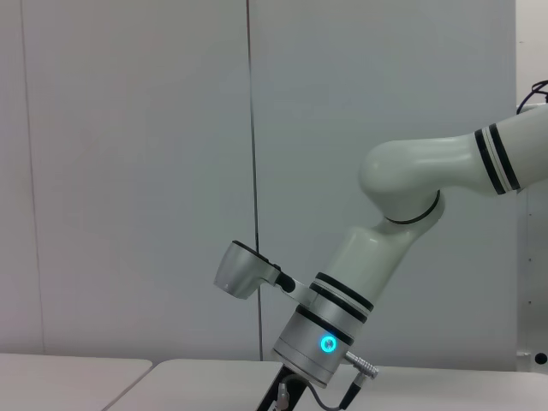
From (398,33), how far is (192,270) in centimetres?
46.0

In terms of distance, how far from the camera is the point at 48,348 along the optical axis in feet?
2.903

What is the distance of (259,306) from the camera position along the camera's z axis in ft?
2.654

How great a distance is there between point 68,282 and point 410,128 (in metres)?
0.591

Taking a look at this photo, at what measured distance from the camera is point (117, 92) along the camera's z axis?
0.805m

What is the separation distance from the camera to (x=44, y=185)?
0.847 m

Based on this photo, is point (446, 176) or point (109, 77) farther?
point (109, 77)

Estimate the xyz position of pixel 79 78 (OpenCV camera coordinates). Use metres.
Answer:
(-0.292, -0.201, 0.813)

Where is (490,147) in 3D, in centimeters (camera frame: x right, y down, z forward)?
(18.5, -5.0, 44.0)

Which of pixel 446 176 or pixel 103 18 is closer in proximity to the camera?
pixel 446 176

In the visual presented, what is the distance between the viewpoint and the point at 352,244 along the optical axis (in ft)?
1.607

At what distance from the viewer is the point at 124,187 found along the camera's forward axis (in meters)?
0.824

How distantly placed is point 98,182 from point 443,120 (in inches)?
20.70

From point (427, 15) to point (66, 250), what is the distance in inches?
25.60

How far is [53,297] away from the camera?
87.0 centimetres

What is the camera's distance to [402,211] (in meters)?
0.481

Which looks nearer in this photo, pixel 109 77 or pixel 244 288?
pixel 244 288

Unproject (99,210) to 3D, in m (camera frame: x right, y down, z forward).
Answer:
(-0.269, 0.004, 0.836)

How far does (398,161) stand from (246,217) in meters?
0.365

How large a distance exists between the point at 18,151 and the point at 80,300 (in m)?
0.262

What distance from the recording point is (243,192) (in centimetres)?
78.9
